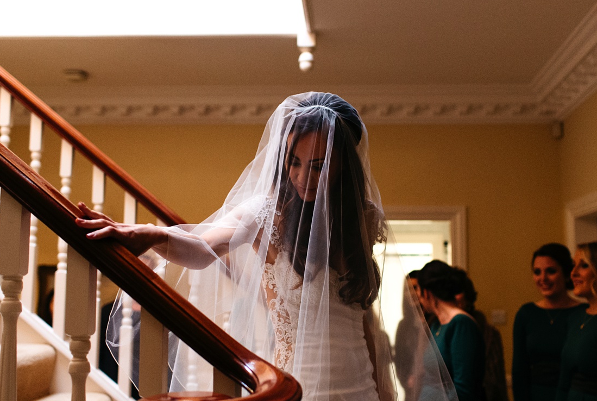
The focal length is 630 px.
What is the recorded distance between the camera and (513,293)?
5005mm

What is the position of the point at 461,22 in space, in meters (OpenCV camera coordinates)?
(1.00, -1.09, 3.80)

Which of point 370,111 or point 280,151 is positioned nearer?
point 280,151

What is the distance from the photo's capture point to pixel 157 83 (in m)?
5.19

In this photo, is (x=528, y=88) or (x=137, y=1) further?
(x=528, y=88)

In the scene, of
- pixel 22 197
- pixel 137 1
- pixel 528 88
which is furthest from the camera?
pixel 528 88

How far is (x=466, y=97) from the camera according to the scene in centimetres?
503

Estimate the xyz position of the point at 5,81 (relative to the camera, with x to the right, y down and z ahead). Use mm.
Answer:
(-1286, -522, 2808)

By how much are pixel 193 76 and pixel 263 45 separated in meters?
0.95

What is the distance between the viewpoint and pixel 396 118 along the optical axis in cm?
523

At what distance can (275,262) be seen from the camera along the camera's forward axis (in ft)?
5.25

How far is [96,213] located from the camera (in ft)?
4.19

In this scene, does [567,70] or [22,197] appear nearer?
[22,197]

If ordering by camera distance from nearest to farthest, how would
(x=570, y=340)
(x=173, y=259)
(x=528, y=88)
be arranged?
(x=173, y=259), (x=570, y=340), (x=528, y=88)

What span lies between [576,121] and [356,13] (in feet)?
7.05

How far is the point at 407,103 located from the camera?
511 cm

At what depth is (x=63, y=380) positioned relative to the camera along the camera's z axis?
2.69 meters

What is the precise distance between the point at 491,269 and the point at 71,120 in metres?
3.76

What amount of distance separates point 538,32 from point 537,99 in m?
1.18

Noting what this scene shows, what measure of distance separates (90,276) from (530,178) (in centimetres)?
452

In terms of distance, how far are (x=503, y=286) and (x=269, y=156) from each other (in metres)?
3.82

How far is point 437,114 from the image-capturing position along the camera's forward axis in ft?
16.9

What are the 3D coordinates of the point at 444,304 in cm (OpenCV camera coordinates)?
(71, 51, 305)
